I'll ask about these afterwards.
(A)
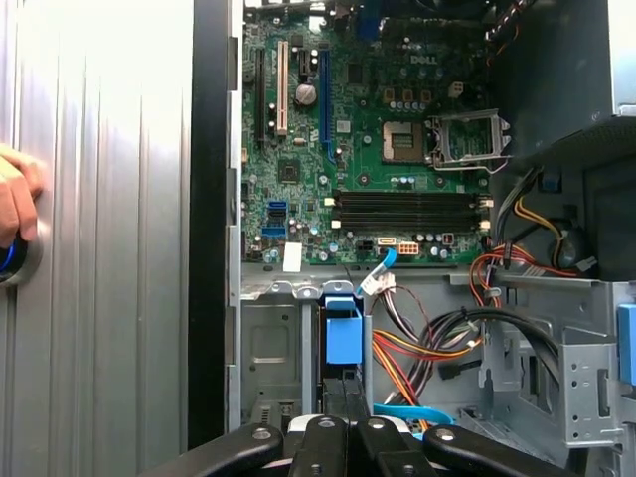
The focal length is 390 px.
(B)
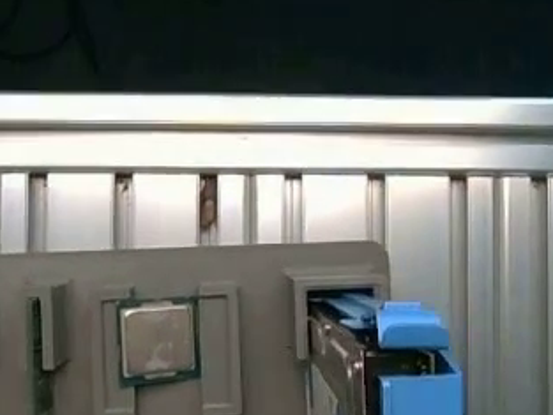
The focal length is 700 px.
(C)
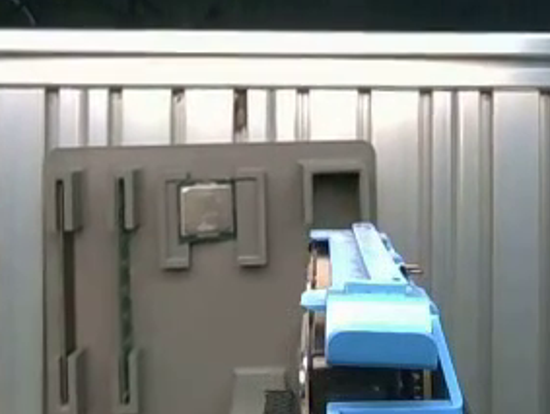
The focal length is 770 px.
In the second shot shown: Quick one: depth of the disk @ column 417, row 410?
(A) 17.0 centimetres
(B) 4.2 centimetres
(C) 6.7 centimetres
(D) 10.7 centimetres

(A) 17.0 centimetres

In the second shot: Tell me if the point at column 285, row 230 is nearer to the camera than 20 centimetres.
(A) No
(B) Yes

(A) No

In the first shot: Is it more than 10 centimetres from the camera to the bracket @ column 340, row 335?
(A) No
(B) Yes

(B) Yes

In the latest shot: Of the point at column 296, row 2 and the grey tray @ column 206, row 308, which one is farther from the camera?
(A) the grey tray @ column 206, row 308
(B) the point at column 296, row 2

(B) the point at column 296, row 2

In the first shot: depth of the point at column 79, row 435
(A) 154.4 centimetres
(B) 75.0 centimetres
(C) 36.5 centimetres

(C) 36.5 centimetres

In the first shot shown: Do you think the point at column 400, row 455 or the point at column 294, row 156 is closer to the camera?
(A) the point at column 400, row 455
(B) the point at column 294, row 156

(A) the point at column 400, row 455

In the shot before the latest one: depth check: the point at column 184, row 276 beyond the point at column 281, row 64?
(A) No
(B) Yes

(A) No

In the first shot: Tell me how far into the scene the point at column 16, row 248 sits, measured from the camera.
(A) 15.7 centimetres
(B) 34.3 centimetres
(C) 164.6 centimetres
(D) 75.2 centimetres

(B) 34.3 centimetres

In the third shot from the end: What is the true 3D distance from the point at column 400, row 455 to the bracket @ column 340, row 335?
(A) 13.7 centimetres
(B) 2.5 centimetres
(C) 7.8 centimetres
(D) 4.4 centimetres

(A) 13.7 centimetres

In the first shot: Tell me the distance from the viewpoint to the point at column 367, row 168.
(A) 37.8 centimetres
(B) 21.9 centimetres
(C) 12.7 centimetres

(A) 37.8 centimetres

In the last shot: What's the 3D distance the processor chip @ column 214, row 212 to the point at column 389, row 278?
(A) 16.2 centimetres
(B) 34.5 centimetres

(B) 34.5 centimetres

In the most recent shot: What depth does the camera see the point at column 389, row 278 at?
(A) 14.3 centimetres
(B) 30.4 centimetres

(A) 14.3 centimetres

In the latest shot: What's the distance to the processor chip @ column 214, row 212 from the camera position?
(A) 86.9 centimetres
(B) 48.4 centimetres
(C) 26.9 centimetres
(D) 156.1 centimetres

(B) 48.4 centimetres

